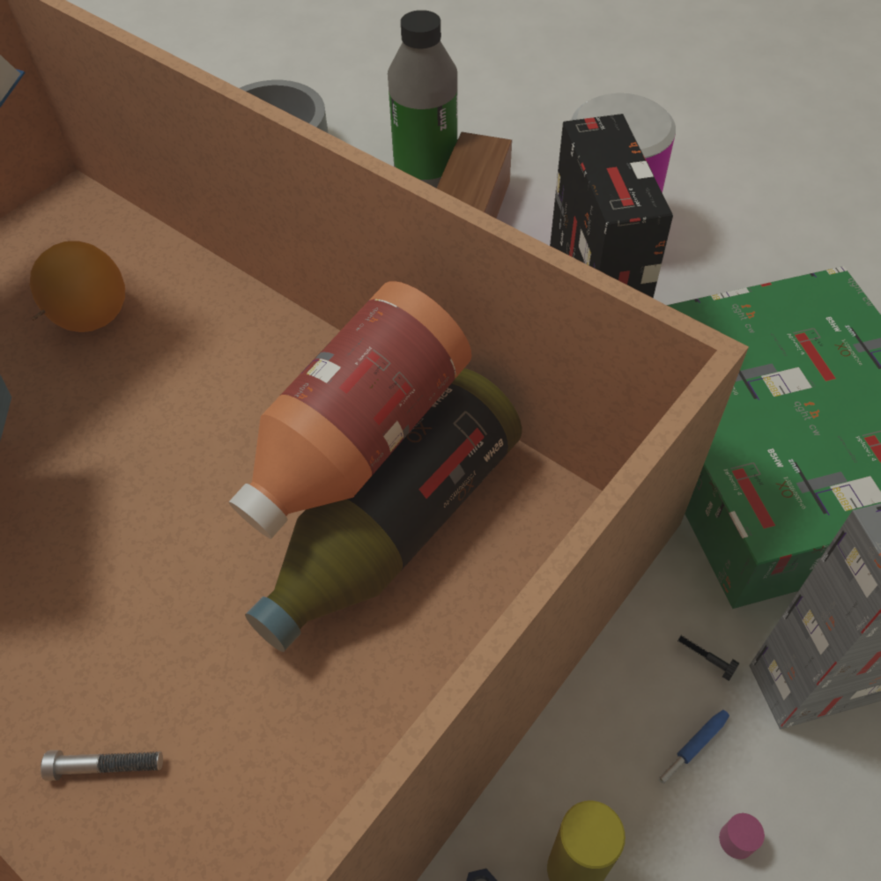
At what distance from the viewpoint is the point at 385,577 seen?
52.3 cm

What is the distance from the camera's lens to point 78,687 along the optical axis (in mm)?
527

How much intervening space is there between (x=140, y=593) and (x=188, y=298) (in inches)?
9.79

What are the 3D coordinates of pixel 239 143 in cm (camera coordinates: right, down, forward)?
(-13.1, -19.4, 60.1)

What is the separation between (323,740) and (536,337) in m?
0.256

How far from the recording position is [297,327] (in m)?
0.686

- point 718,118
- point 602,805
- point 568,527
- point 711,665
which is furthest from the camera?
point 718,118

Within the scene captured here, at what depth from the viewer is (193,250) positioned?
736 millimetres

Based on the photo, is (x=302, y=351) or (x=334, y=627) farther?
(x=302, y=351)

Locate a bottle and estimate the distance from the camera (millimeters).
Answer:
[423,99], 702 millimeters

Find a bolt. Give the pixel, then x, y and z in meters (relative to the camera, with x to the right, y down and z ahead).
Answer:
(97, 763), at (-0.182, 0.172, 0.490)

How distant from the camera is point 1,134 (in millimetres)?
726

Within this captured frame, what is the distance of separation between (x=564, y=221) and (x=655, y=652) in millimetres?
269

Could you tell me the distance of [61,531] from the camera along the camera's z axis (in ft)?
1.927

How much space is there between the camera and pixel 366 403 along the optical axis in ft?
1.592

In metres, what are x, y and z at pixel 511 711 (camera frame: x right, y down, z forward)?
(0.034, 0.128, 0.436)

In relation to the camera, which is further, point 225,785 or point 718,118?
point 718,118

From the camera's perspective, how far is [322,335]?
681 millimetres

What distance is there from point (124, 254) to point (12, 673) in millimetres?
348
